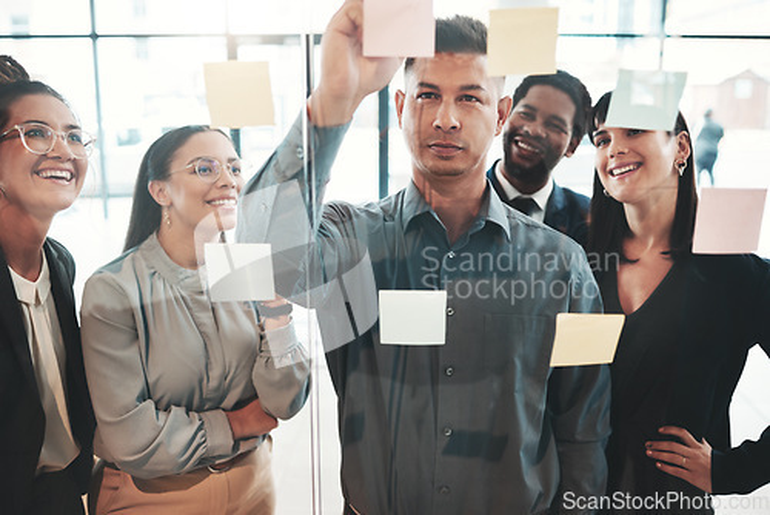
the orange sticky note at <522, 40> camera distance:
112.5 centimeters.
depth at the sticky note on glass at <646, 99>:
114.3 centimeters.
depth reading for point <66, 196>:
120.9 centimeters.
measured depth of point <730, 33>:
115.0 centimeters.
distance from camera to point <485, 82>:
113.0 centimeters.
